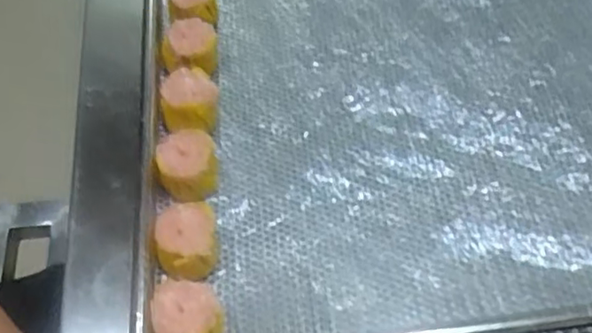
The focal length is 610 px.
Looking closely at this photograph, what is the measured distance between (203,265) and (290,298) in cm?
5.3

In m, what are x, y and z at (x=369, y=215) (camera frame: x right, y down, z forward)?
(0.045, 0.031, 0.379)

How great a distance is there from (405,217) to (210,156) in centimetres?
12.6

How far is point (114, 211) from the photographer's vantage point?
0.390 metres

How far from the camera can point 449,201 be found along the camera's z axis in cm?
37.9

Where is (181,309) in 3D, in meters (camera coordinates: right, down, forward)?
(-0.059, 0.074, 0.316)

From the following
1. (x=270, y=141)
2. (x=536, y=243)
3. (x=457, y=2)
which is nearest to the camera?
(x=536, y=243)

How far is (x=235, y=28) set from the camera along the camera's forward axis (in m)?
0.471

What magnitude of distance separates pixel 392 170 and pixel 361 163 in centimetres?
2.1

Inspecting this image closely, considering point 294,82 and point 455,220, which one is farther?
point 294,82

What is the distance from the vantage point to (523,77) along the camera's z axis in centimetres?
42.5

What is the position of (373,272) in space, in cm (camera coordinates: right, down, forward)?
(4.5, 6.2, 35.6)

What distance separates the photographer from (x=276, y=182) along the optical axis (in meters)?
0.396

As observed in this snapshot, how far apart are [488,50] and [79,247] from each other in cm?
31.3

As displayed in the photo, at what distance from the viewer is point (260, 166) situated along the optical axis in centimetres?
40.3

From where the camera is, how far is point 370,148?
40.8 centimetres

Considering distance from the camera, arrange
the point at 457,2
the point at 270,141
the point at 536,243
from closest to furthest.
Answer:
1. the point at 536,243
2. the point at 270,141
3. the point at 457,2

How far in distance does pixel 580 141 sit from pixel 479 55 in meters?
0.094

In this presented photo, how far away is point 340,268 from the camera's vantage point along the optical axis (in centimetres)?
35.9

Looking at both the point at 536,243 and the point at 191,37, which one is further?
the point at 191,37

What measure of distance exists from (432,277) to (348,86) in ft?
0.504

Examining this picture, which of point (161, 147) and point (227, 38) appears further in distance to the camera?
point (227, 38)

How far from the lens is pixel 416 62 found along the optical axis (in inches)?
17.25
